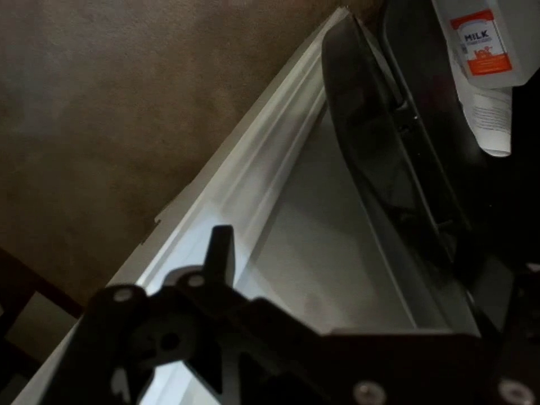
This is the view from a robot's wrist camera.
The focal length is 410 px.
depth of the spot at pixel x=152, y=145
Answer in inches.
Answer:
50.7
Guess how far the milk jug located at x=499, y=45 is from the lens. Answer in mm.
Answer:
588
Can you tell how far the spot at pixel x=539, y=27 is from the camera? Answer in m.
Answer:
0.616
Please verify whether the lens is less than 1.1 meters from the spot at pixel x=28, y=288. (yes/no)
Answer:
No.
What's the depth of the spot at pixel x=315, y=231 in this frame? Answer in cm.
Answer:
43.1
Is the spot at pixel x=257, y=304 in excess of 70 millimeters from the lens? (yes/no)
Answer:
Yes.
